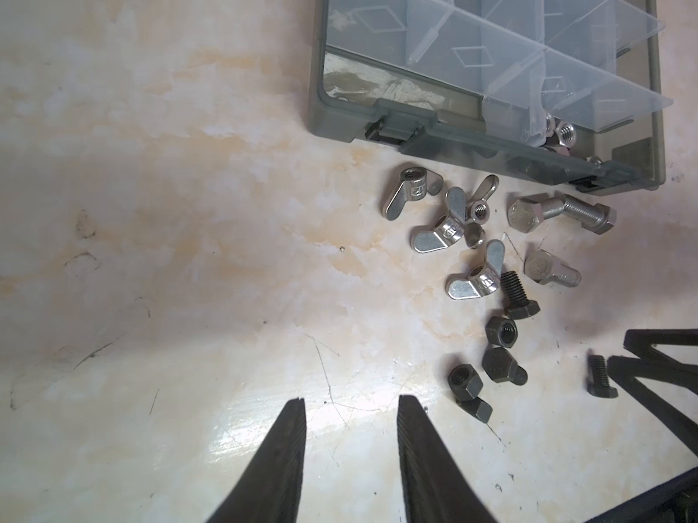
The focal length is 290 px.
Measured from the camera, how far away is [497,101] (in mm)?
222

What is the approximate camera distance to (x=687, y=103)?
352mm

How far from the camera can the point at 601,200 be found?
0.936ft

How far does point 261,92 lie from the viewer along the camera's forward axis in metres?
0.182

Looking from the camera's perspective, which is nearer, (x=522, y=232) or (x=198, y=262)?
(x=198, y=262)

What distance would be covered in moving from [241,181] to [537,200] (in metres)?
0.244

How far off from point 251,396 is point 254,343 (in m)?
0.029

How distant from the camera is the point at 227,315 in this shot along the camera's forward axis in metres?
0.171

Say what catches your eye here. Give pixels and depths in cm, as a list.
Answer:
- table [152, 226]: 16.0 cm
- wing nuts [413, 190]: 19.8 cm
- case [446, 140]: 18.0 cm

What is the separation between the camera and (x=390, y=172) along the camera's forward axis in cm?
21.0

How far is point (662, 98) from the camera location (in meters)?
0.233

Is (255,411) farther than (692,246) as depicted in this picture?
No

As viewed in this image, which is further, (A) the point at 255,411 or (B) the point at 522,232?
(B) the point at 522,232

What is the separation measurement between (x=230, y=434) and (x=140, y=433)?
4.5 centimetres

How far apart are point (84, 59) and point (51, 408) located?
17.0 cm

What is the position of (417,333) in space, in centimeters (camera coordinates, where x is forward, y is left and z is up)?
(21.2, -4.9, -4.8)

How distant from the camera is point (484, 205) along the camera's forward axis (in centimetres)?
21.7

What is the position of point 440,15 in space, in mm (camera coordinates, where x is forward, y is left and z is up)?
(171, -55, 138)
